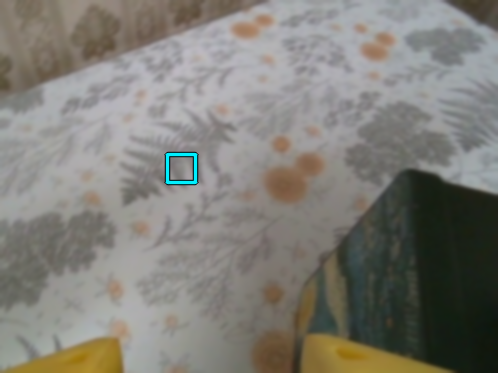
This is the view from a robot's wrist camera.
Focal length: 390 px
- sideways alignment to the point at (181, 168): left 3 cm
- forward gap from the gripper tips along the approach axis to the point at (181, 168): 31 cm
